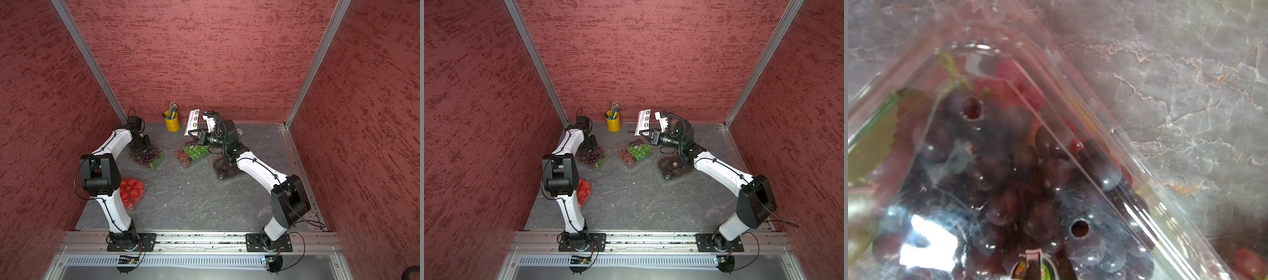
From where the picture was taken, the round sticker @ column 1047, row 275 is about 0.094 m away.
